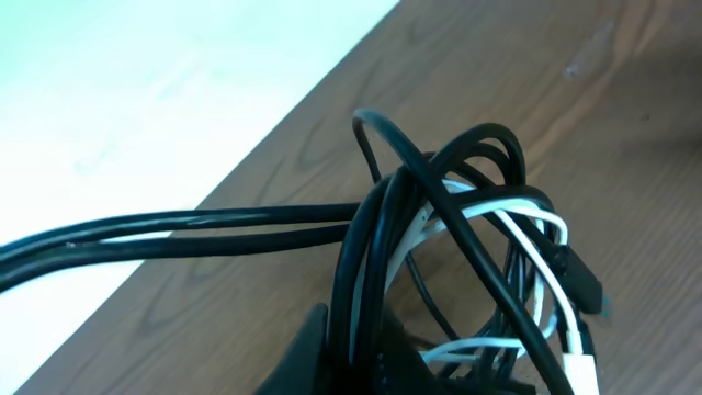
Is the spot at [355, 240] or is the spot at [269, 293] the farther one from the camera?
the spot at [269, 293]
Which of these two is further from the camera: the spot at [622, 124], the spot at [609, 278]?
The spot at [622, 124] is more distant.
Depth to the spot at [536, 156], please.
34.5 cm from the camera.
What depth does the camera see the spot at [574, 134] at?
About 34.0 cm from the camera.
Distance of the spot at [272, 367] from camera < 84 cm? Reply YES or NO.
YES.
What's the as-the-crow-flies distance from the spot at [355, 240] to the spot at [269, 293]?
Estimated: 34.2 cm.
